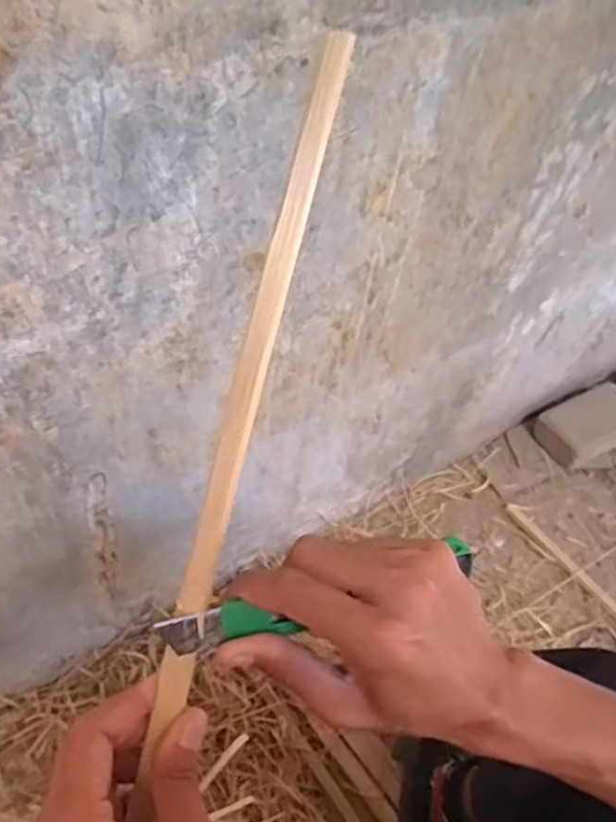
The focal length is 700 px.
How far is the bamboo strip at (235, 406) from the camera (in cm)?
32.2
